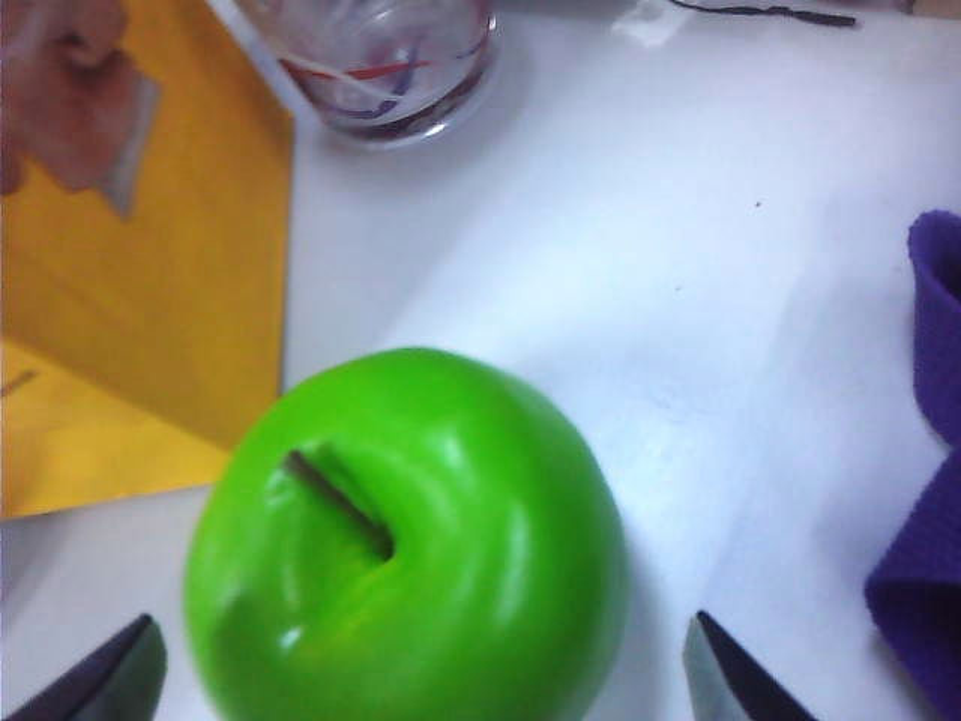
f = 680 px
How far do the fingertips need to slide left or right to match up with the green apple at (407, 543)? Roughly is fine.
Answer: Left 4 mm
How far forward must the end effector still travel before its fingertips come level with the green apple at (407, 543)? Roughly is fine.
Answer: 15 mm
